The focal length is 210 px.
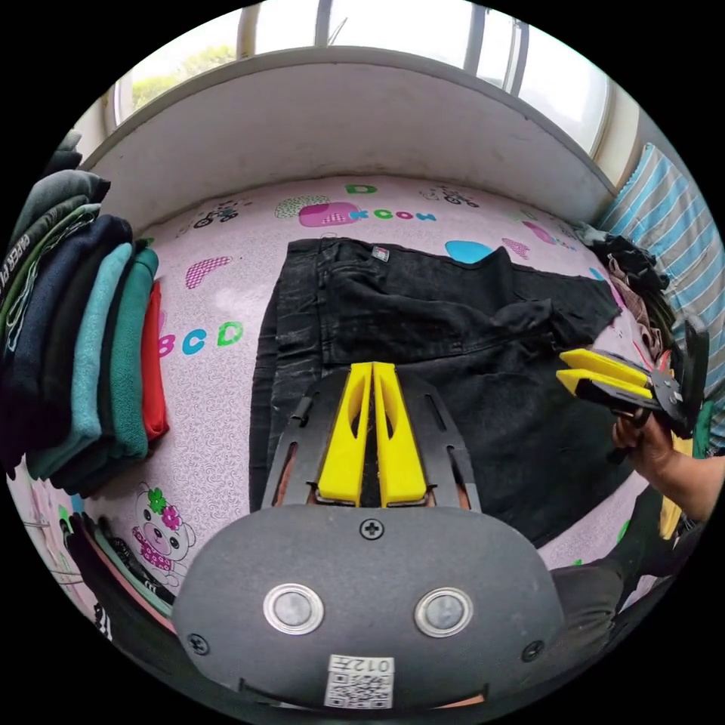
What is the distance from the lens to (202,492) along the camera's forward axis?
0.665 feet

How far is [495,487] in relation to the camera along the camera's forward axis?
0.723 feet

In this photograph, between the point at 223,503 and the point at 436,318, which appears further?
the point at 436,318

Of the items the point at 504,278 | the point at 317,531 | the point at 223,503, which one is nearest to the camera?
the point at 317,531

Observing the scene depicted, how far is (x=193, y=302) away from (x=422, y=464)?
495 millimetres

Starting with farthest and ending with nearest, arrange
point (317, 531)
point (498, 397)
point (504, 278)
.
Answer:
1. point (504, 278)
2. point (498, 397)
3. point (317, 531)

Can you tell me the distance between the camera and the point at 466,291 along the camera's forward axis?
1.213ft

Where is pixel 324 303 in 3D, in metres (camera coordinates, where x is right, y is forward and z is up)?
(-0.062, 0.307, 0.098)

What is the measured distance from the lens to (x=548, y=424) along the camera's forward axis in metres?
0.263

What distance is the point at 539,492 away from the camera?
0.214 m

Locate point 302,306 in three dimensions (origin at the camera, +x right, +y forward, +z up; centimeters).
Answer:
(-9.5, 30.5, 9.5)

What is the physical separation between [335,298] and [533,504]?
421mm

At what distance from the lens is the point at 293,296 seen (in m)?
0.311

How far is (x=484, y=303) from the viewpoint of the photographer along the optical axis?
1.187 ft

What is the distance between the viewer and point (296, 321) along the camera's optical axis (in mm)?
296

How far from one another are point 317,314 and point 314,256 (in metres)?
0.133

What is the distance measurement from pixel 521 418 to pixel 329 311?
1.077ft

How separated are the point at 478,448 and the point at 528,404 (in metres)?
0.123

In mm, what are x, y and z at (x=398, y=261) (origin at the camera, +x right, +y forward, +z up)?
(63, 380, 208)

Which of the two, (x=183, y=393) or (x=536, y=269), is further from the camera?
(x=536, y=269)

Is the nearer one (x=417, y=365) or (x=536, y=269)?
(x=417, y=365)

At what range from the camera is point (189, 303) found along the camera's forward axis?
1.126 ft

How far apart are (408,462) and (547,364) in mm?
407
